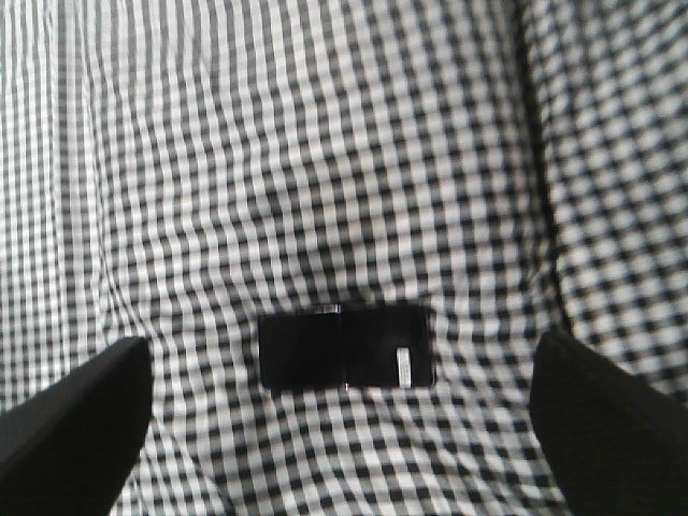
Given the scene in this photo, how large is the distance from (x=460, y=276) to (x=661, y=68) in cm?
23.9

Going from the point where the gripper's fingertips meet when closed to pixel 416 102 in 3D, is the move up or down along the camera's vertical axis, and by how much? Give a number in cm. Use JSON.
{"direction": "up", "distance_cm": 14.7}

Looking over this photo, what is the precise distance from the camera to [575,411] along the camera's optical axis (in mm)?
104

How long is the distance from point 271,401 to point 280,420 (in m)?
0.022

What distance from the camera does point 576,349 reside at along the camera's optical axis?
111 mm

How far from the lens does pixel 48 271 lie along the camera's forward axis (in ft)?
2.284

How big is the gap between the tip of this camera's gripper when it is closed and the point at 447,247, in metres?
0.329

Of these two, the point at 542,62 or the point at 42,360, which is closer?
the point at 542,62

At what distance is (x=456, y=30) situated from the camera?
45.6cm

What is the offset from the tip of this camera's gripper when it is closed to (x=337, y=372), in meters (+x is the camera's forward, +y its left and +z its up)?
(0.368, 0.008, -0.091)

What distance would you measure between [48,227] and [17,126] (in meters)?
0.163

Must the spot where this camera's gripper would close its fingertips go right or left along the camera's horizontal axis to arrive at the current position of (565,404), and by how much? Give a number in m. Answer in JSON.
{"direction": "right", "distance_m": 0.044}

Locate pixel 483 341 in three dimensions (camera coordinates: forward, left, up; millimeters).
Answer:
(431, -111, -81)

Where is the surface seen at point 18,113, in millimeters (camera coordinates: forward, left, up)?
(747, 456, 179)

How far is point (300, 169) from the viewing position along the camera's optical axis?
0.480 meters

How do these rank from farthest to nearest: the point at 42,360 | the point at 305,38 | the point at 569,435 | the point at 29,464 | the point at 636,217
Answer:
the point at 42,360
the point at 305,38
the point at 636,217
the point at 569,435
the point at 29,464

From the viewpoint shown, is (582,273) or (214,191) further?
(214,191)

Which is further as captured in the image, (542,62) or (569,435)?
(542,62)

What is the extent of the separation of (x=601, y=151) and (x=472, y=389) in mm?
234

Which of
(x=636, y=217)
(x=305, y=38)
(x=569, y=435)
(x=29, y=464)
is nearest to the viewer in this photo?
(x=29, y=464)

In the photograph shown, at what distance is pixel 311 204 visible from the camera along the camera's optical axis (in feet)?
1.565

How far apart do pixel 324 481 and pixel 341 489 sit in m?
0.016

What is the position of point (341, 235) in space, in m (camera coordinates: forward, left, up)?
(0.467, 0.004, 0.005)

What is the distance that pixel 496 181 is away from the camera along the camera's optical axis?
0.433 metres

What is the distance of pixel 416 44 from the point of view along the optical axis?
1.512 ft

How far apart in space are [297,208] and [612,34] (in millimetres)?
316

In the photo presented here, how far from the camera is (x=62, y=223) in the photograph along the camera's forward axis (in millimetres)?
676
